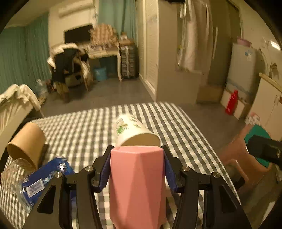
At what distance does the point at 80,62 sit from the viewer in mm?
1377

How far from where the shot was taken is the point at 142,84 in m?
1.952

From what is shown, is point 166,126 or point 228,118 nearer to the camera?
point 166,126

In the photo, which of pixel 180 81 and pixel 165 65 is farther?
pixel 180 81

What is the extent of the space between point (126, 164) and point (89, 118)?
0.249 m

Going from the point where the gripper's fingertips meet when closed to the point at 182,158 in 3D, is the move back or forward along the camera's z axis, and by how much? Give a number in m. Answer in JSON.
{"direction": "forward", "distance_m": 0.056}

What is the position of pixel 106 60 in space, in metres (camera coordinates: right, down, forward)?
(-0.692, -1.379, 2.130)

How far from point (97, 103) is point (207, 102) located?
5.409 feet

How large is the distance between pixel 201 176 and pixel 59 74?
5.532ft

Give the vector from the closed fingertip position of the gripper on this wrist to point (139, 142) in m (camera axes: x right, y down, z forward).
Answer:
(0.003, -0.004, 0.020)

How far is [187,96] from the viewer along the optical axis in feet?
4.230

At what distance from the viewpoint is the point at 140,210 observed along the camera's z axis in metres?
0.066

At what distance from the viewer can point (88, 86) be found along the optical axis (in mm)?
1931

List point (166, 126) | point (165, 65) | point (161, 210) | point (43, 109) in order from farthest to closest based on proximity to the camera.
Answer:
point (43, 109) → point (165, 65) → point (166, 126) → point (161, 210)

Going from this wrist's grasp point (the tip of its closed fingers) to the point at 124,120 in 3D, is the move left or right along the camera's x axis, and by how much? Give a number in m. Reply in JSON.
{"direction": "left", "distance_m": 0.021}

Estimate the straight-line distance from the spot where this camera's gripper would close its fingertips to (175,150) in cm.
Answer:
11.0

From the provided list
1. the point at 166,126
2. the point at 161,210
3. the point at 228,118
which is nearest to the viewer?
the point at 161,210

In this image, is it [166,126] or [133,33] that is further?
[133,33]

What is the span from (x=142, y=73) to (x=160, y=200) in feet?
6.836

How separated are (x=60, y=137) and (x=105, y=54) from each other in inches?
81.89

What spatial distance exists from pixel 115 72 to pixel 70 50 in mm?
1360

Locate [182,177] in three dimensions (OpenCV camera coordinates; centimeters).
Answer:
(3.5, 4.3, 6.9)

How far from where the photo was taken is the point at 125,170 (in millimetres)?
78

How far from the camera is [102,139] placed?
230mm

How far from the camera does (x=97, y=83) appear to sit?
2096 mm

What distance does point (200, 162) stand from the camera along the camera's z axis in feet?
0.572

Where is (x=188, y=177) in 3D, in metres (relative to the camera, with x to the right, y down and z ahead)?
(0.037, 0.041, 0.064)
